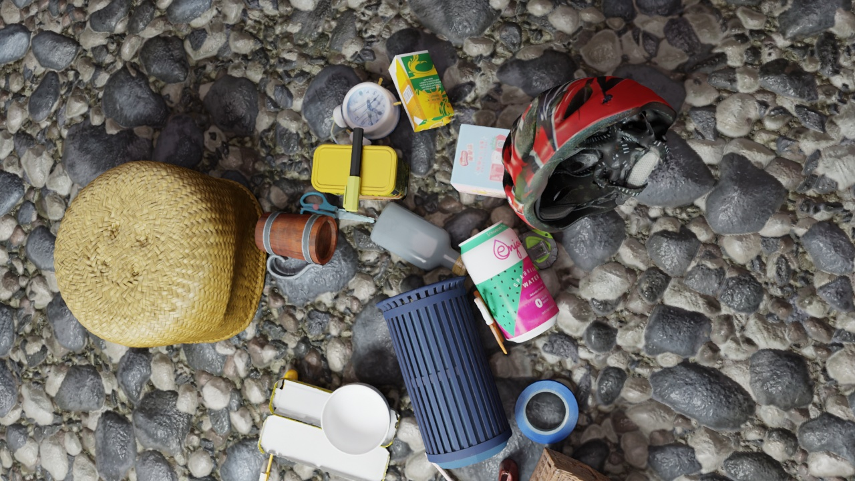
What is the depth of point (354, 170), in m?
0.895
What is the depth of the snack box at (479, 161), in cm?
93.1
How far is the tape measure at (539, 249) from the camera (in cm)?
92.5
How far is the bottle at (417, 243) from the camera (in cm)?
96.1
